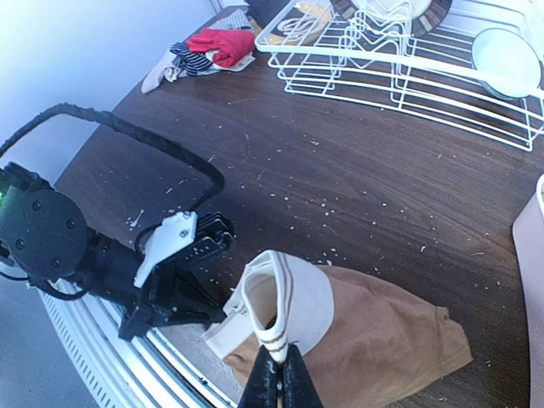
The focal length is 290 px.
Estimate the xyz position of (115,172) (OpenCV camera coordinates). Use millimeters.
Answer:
(-304, -57, 487)

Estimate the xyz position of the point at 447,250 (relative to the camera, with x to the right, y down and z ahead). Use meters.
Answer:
(0.181, 0.051, 0.266)

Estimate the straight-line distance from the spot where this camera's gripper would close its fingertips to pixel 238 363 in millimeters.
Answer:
215

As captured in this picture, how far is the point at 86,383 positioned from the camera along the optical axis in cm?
29.7

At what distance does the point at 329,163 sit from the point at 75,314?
0.45 metres

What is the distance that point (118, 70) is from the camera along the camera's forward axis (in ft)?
1.96

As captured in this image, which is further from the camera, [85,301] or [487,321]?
[85,301]

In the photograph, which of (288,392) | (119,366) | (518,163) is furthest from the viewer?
(119,366)

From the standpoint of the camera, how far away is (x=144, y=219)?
0.41m

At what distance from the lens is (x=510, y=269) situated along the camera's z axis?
23.2cm

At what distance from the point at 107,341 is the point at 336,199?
366mm

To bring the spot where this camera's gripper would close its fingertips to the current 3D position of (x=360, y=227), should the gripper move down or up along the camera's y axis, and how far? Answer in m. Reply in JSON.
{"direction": "up", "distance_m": 0.027}

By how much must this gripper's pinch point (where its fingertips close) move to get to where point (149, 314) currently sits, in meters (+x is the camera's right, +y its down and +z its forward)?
(-0.105, 0.036, 0.116)

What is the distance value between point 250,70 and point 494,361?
57.2cm

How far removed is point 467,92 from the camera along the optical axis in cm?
34.2

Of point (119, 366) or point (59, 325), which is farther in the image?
point (59, 325)

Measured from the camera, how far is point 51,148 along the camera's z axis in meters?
0.53

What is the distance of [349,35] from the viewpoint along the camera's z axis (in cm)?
46.3

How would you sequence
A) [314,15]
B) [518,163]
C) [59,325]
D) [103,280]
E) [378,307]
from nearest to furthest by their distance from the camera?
[103,280] < [378,307] < [518,163] < [59,325] < [314,15]

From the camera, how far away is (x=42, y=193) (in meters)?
0.15

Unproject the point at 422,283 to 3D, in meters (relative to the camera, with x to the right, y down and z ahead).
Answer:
(0.148, 0.083, 0.260)

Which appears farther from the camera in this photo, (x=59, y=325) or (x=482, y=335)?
(x=59, y=325)

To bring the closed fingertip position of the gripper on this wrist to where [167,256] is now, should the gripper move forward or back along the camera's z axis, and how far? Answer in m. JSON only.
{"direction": "forward", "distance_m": 0.128}

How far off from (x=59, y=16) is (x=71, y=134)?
0.29 metres

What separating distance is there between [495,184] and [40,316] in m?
0.74

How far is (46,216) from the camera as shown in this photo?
14.6 cm

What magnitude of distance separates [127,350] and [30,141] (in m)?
0.52
